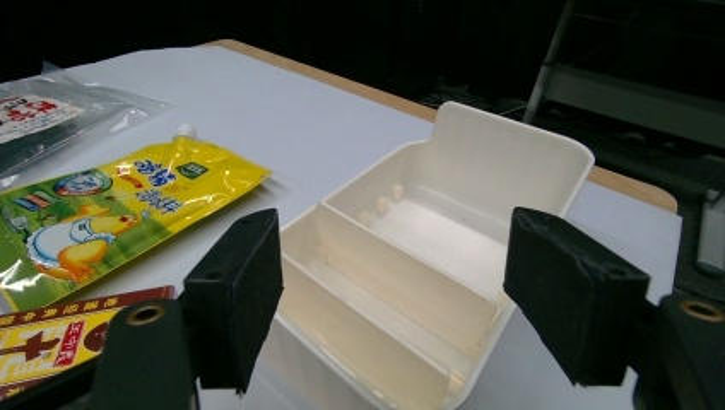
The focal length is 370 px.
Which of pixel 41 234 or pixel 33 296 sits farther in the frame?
pixel 41 234

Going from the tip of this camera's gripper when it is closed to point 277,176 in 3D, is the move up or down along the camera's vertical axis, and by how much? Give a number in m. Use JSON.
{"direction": "up", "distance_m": 0.035}

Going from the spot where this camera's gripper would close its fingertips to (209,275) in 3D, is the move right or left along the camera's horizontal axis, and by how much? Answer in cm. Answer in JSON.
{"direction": "left", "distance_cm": 3.7}

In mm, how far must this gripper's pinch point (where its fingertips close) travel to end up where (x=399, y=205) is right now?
229

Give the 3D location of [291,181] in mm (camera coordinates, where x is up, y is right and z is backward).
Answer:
(23, -70, -368)

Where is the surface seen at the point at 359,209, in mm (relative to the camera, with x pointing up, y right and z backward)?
(-4, -2, -304)

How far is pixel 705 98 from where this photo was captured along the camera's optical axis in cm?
133.3

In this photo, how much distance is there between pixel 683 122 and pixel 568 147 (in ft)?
5.073

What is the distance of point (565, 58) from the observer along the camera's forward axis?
1.586 metres

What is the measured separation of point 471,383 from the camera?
129mm

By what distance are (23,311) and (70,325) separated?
0.034 metres

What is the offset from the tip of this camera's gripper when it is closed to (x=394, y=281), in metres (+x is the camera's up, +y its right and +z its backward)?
(-0.042, 0.012, -0.127)

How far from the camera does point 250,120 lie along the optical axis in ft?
1.510

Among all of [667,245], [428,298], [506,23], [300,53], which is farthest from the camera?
[506,23]

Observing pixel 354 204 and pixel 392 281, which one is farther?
pixel 354 204

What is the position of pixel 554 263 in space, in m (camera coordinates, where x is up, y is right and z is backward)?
(-0.012, 0.041, -0.078)

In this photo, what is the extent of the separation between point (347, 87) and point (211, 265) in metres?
0.537

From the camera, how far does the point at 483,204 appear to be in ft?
1.068

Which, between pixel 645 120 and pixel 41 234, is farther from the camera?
pixel 645 120

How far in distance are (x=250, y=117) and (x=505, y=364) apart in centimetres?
38.9

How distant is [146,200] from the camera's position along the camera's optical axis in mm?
319

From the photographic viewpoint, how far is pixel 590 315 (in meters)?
0.068

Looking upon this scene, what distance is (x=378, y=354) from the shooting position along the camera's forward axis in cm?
18.9

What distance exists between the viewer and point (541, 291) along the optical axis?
0.083 meters

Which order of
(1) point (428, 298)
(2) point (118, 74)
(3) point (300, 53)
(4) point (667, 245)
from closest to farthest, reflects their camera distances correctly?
(1) point (428, 298) → (4) point (667, 245) → (2) point (118, 74) → (3) point (300, 53)

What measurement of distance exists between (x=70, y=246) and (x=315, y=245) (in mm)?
174

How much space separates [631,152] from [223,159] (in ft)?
6.552
